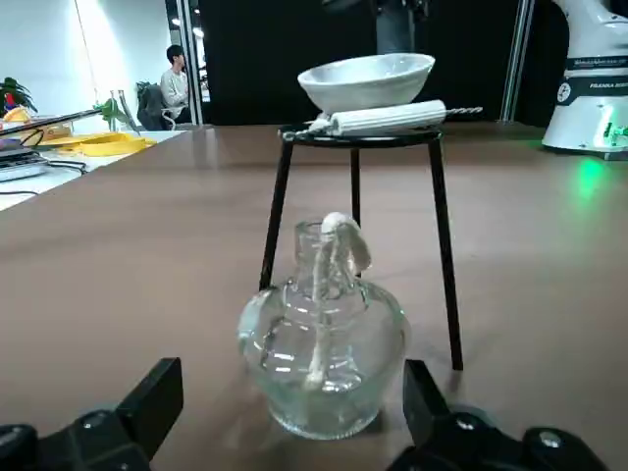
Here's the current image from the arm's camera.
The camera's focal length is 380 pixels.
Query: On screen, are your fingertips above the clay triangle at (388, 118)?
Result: no
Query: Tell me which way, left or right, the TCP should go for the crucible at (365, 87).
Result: right
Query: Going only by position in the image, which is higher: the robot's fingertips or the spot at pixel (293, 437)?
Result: the robot's fingertips
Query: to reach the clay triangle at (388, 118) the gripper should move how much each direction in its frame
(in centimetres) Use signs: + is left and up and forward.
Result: (-4.0, +10.3, +2.8)
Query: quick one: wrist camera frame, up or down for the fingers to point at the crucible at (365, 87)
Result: up
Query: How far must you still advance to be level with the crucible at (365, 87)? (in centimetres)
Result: 2.6
